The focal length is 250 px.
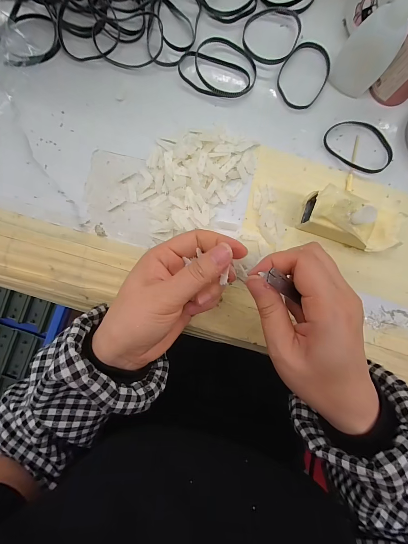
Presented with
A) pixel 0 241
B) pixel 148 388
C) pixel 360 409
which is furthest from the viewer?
pixel 0 241

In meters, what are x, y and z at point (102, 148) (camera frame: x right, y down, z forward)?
(-0.102, -0.125, 0.256)

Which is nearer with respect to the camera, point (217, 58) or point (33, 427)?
point (33, 427)

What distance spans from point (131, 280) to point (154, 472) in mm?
224

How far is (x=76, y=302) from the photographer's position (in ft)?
0.82

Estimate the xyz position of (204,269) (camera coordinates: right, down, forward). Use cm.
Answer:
(0.0, -0.1, 17.5)

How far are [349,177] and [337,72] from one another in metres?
0.10

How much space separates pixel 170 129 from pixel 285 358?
237 millimetres

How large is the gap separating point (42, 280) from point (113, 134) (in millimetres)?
162

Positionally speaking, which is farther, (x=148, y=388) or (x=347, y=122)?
(x=347, y=122)

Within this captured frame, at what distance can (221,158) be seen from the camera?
0.25 m

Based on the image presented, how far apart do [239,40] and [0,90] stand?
0.788 feet

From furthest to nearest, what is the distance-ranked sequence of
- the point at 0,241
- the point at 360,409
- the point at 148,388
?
the point at 0,241 > the point at 148,388 > the point at 360,409

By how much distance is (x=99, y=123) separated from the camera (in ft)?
0.84

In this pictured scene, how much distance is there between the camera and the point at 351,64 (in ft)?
0.77

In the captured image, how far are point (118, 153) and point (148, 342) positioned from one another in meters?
0.19

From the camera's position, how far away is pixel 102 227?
0.836 feet

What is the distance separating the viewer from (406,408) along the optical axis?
0.599ft

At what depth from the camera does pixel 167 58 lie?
25.3 cm

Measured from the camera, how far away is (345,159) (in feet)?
0.85

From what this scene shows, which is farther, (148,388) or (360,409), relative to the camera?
(148,388)

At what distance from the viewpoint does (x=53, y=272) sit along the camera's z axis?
0.804ft

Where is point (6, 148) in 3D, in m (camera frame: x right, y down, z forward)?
(-0.197, -0.124, 0.253)
